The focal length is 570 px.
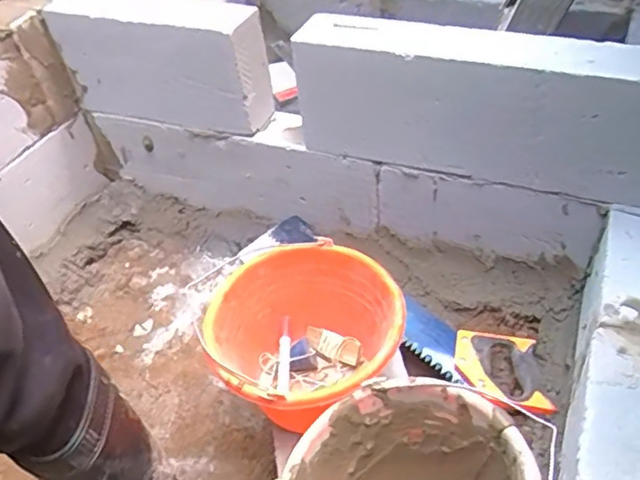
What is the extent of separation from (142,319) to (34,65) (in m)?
0.498

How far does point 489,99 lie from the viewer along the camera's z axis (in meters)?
0.800

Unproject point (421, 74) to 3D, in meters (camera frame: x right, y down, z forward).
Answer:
(0.147, -0.239, 0.812)

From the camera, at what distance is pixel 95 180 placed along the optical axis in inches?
49.35

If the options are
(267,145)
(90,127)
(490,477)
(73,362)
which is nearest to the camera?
(73,362)

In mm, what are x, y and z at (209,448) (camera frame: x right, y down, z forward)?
(-167, 318, 894)

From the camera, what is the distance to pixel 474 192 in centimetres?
92.1

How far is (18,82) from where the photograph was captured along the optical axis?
104.7 centimetres

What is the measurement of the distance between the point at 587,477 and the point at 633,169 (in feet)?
1.460

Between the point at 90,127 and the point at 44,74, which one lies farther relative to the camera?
the point at 90,127

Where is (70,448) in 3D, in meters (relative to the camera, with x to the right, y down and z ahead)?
(-0.212, 0.178, 0.510)

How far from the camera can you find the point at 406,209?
3.279ft

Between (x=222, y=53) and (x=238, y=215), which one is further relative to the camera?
(x=238, y=215)

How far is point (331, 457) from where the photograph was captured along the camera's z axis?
2.059 feet

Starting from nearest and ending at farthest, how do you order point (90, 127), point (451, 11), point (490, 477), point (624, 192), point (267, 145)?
point (490, 477)
point (624, 192)
point (267, 145)
point (90, 127)
point (451, 11)

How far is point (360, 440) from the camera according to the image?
2.142 feet

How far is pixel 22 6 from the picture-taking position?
1.078 meters

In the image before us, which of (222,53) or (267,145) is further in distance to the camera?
(267,145)

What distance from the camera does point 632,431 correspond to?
22.94 inches

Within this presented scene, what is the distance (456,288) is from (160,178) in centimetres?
64.3

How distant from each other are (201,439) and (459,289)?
49.7 centimetres

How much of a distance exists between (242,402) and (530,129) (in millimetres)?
623

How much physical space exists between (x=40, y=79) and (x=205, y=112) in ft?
1.008
